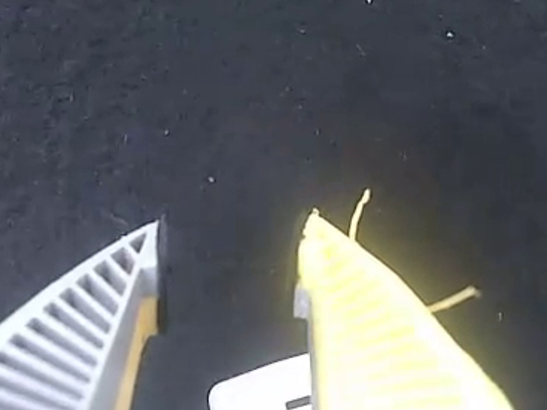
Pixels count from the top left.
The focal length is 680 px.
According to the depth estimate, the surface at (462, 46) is 20.7 cm from the camera.
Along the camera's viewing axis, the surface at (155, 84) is 18.3 cm out.
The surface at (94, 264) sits 11.0 cm from the camera.
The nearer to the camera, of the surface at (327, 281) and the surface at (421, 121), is the surface at (327, 281).
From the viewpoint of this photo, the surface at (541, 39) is 21.3 cm away.
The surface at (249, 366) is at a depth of 16.7 cm.
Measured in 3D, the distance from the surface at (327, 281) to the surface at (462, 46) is 12.5 cm.
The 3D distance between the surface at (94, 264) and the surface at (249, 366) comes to 6.8 cm.
